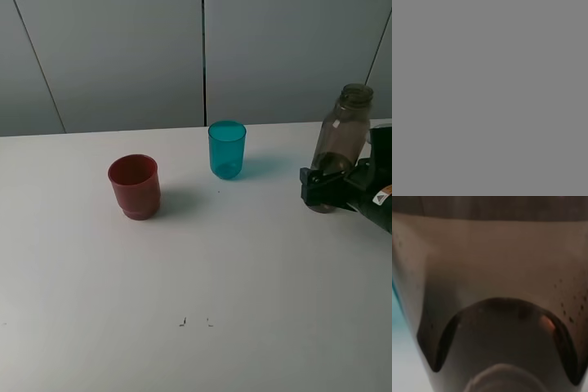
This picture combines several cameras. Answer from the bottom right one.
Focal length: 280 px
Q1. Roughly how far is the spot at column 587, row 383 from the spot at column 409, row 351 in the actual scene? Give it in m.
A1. They're about 0.154 metres apart.

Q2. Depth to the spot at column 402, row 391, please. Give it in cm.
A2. It's about 22.8 centimetres away.

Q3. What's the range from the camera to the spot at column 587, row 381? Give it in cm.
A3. 22.8 centimetres or so.

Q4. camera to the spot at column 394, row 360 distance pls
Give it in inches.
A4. Around 9.8 inches.

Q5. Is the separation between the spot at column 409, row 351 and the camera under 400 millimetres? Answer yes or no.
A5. Yes.

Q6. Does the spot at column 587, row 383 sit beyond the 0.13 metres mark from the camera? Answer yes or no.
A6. Yes.

